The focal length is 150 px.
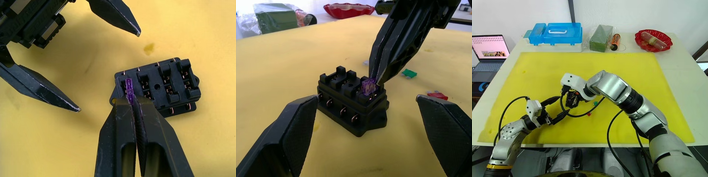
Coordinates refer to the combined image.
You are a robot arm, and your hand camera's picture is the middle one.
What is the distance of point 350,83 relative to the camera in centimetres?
13.5

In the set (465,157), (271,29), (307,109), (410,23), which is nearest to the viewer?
(465,157)

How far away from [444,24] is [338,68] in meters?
0.108

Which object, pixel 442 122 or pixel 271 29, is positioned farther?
pixel 271 29

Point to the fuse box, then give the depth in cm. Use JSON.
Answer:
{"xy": [352, 106], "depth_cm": 12.9}

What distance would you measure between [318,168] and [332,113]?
51 millimetres

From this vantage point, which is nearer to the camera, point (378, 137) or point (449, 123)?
point (449, 123)

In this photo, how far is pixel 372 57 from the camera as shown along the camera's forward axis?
0.129 metres

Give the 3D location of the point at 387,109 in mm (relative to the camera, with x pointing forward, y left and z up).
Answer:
(152, -34, -22)

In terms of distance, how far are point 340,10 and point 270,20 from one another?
326mm

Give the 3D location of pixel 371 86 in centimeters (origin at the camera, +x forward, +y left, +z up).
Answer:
(12.4, -1.4, 0.2)

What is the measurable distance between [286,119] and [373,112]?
0.079 metres

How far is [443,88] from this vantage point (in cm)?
18.7

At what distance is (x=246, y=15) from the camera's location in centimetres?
43.6

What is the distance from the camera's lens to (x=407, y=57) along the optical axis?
0.383 ft

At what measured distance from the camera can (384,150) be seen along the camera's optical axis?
112mm

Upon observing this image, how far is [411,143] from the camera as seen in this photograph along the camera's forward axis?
0.385ft

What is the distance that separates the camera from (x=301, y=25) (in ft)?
1.637
